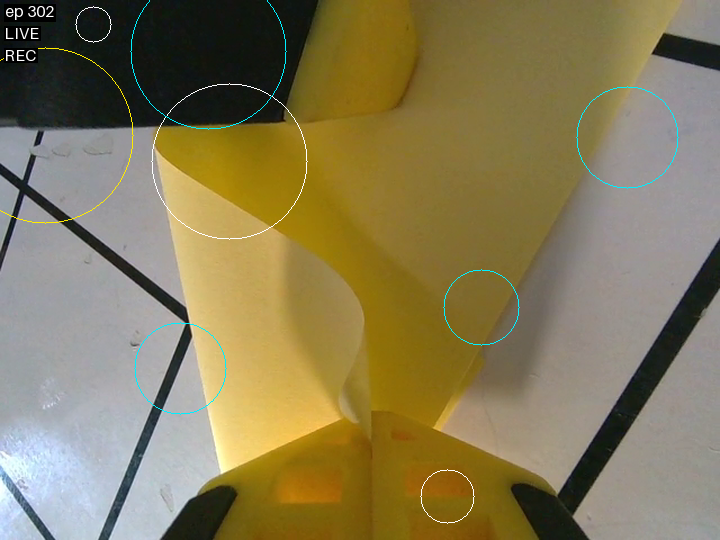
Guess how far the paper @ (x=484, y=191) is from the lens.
roughly 0.09 meters
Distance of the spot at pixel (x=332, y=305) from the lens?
roughly 0.10 meters
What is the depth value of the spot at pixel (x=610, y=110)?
roughly 0.08 meters
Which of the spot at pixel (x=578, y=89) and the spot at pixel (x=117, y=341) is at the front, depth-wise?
the spot at pixel (x=578, y=89)
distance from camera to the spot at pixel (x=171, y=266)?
roughly 0.13 meters
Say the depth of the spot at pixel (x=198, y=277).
roughly 0.12 meters
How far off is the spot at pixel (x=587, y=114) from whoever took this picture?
roughly 0.08 meters
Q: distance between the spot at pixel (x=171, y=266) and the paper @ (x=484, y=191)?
roughly 0.09 meters
